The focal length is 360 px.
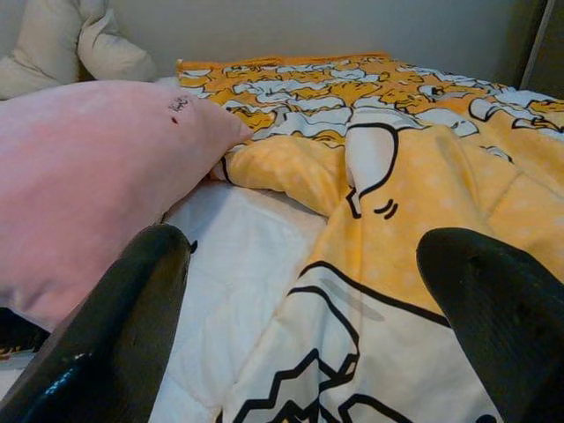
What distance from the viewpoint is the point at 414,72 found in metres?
1.020

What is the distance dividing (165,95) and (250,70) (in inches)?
32.74

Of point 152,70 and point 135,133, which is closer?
point 135,133

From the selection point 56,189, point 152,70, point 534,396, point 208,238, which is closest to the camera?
point 534,396

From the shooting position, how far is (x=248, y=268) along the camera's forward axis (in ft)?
1.150

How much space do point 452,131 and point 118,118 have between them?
12.88 inches

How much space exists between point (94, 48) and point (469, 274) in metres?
1.236

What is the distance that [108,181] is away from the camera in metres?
0.272

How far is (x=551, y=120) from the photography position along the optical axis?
2.014ft

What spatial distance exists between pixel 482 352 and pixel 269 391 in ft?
0.667

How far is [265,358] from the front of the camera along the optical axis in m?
0.265

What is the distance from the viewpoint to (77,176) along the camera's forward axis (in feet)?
0.864

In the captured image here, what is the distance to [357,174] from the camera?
36.6 cm

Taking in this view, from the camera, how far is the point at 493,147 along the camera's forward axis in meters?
0.529

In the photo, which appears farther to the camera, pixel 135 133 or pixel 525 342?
pixel 135 133

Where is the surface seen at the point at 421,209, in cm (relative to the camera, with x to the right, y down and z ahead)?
(12.0, -0.1, 30.3)

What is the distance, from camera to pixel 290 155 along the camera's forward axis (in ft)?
1.482

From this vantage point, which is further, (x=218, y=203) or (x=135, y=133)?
(x=218, y=203)

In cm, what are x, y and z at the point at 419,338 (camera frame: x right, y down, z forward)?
(9.8, 9.0, 25.3)

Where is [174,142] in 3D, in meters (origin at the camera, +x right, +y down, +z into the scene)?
(-0.107, -0.069, 0.365)

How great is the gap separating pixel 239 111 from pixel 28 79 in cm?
70.3

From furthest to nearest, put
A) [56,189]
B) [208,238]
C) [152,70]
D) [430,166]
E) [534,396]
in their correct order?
[152,70]
[208,238]
[430,166]
[56,189]
[534,396]

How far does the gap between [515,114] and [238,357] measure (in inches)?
26.00
